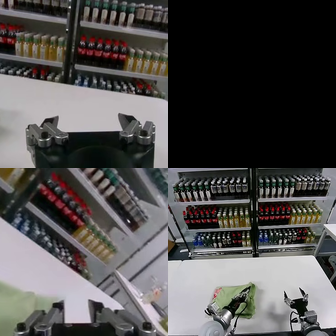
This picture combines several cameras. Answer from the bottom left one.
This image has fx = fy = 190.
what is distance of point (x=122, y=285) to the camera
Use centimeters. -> Roughly 143.2 centimeters from the viewpoint.
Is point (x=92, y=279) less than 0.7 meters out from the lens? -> nope
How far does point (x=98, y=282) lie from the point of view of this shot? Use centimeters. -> Its depth is about 168.3 centimeters.
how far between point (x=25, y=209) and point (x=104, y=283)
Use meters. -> It's about 0.860 meters.
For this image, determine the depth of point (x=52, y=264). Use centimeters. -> Approximately 55.7 centimeters.
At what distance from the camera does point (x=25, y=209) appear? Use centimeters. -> It's roughly 144.5 centimeters from the lens.
